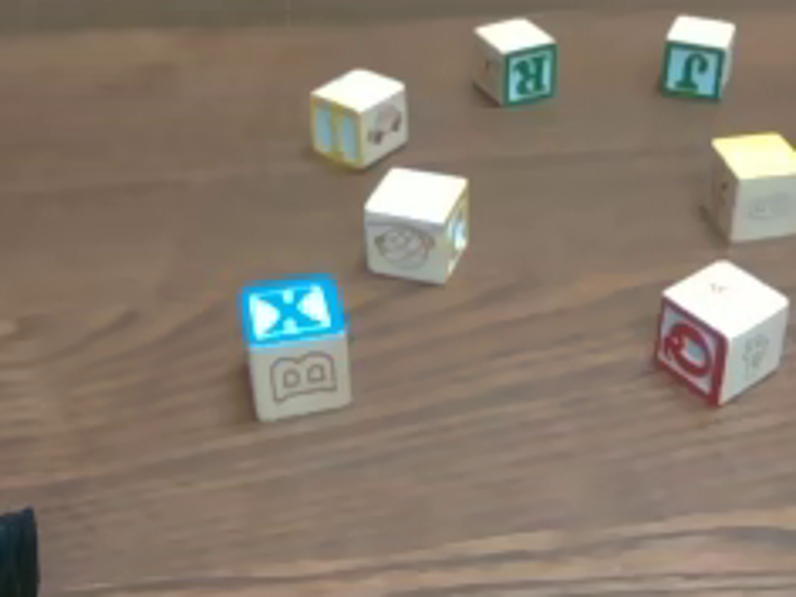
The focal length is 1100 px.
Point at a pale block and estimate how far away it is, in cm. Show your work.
Location: (416, 204)
Endpoints: (416, 170), (416, 278)
Size in pixels = 278 - 170 = 108 px
Real size: about 4.0 cm
Depth = focal length * real size / size in pixels = 1100 * 4.0 / 108 = 40.7 cm
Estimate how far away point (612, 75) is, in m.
0.56
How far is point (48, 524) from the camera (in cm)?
30.4
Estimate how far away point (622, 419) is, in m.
0.34
